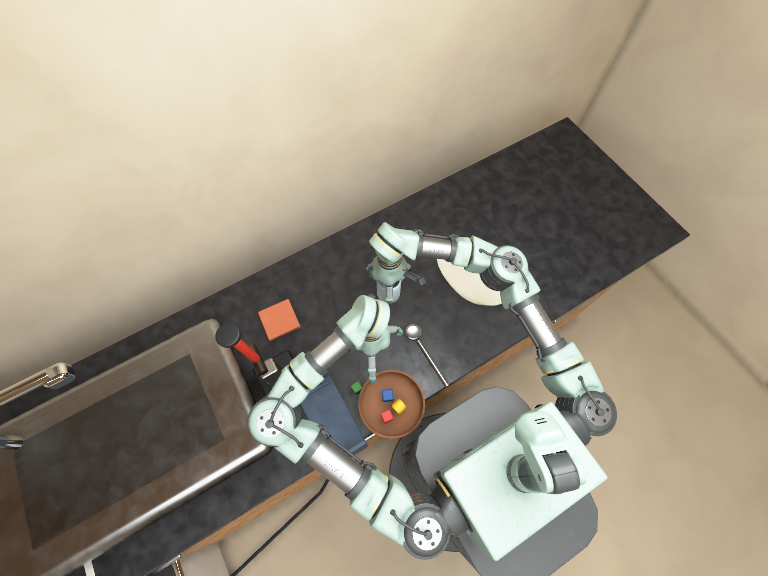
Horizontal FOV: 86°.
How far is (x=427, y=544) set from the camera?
0.784 meters

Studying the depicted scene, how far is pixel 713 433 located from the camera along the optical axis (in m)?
2.088

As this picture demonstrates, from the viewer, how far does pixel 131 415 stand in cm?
121.2

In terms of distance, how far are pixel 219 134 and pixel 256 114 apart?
12.4 cm

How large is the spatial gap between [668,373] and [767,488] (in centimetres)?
63.9

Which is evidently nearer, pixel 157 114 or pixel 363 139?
pixel 157 114

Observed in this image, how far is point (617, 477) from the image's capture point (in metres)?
2.010

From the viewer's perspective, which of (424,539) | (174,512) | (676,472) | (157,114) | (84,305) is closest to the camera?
(424,539)

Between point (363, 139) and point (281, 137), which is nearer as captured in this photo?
point (281, 137)

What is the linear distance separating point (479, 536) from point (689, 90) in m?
2.058

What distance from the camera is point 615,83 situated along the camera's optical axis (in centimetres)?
211.1

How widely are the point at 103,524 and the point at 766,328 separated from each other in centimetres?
281.2

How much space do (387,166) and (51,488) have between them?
1.562m

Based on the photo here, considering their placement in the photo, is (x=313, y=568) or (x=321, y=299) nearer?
(x=321, y=299)

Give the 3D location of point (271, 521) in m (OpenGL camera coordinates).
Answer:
(-0.528, -1.097, -1.945)

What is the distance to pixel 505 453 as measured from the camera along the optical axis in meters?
0.817

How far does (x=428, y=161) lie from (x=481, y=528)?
155.3 cm

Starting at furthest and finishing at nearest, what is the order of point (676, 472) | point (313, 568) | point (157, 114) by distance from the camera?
point (676, 472) → point (313, 568) → point (157, 114)

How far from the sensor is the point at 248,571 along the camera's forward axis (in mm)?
1866

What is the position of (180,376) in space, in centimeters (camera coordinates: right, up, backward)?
(-61.8, -26.9, -125.7)

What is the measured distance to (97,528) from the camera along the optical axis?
1096 millimetres

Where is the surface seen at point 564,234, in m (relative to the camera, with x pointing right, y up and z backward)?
(0.664, 0.197, -1.525)

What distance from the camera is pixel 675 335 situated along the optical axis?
229.7 centimetres
